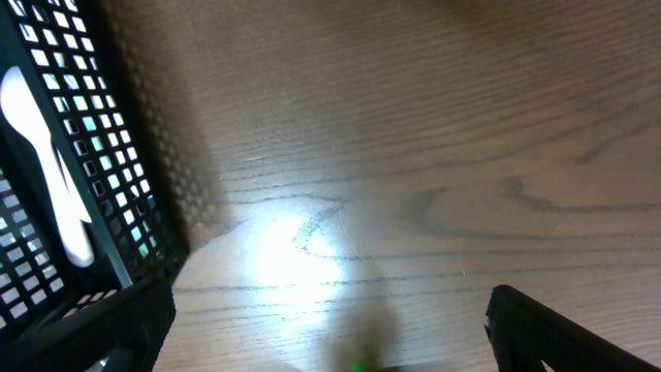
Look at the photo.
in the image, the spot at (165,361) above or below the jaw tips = below
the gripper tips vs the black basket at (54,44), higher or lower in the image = lower
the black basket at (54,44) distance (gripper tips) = 208 mm
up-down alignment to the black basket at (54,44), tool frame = 65 mm up
